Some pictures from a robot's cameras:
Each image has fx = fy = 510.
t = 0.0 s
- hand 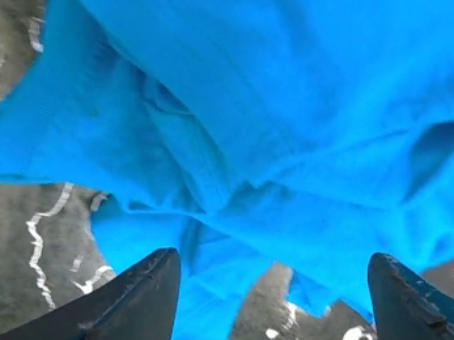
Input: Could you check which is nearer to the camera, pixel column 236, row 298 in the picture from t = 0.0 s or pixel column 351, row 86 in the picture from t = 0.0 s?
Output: Pixel column 351, row 86 in the picture from t = 0.0 s
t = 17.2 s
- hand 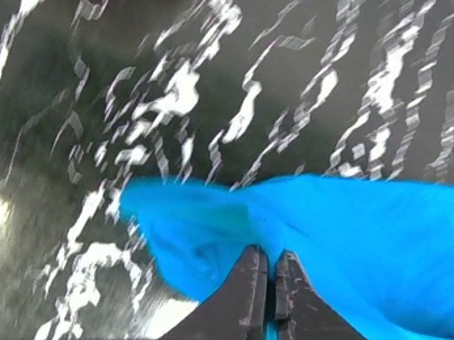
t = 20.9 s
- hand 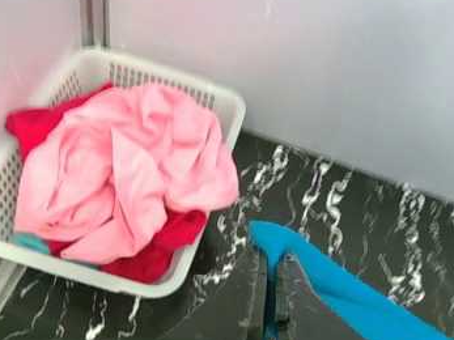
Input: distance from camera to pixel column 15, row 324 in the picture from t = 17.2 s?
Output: Roughly 36.3 cm
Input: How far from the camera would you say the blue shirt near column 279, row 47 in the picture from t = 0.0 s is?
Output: Roughly 15.8 cm
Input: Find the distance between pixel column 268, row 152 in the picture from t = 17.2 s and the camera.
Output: Roughly 43.0 cm
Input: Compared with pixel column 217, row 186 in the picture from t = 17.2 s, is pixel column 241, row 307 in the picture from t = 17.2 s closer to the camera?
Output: Yep
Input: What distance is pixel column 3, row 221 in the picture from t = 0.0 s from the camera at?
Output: Roughly 23.3 cm
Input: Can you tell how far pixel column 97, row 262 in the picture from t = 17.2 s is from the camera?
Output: Roughly 38.2 cm
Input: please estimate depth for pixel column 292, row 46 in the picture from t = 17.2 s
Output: Roughly 44.8 cm
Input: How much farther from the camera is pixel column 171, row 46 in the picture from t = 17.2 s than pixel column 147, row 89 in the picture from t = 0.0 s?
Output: 24.9 cm
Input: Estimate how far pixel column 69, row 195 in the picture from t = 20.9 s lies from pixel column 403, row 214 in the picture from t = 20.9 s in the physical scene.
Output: Roughly 52.0 cm
